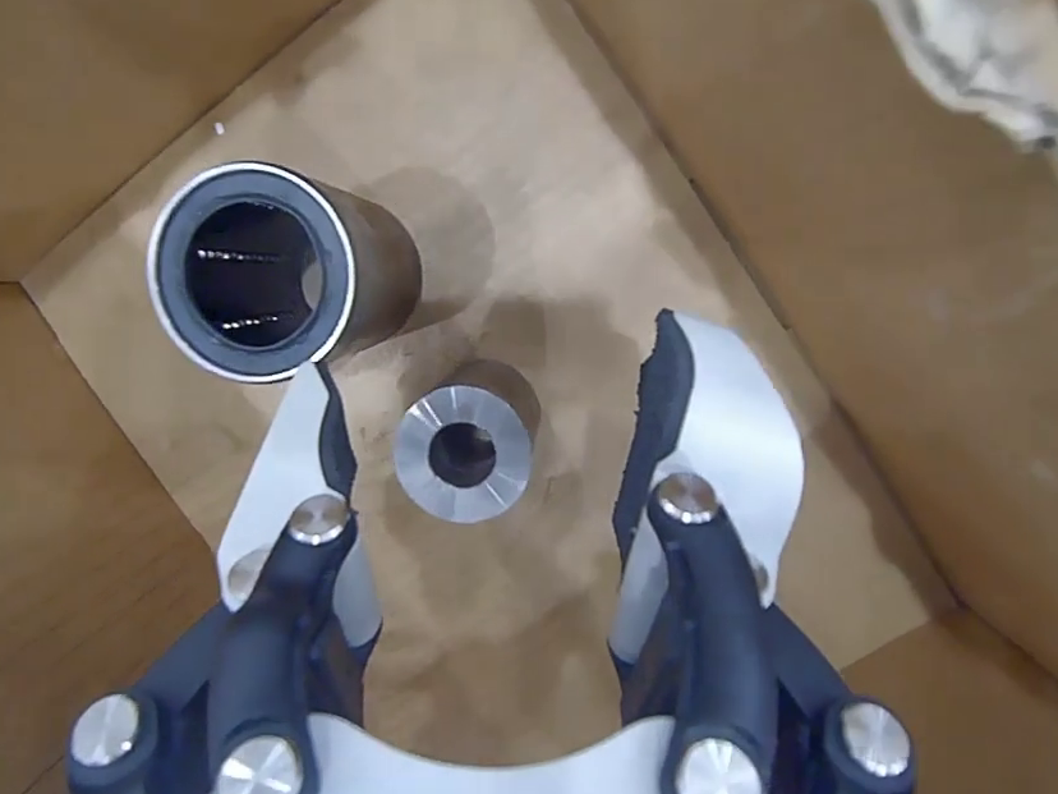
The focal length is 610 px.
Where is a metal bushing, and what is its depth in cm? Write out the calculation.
Pixel: (467, 437)
Opposite edges: (431, 390), (515, 501)
Size in the image = √((515 − 431)² + (501 − 390)²) = 139 px
Real size ≈ 3.8 cm
Depth = focal length × real size / size in the image = 610 × 3.8 / 139 = 16.7 cm
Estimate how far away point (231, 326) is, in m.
0.152
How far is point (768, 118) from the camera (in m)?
0.120
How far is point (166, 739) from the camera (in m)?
0.069
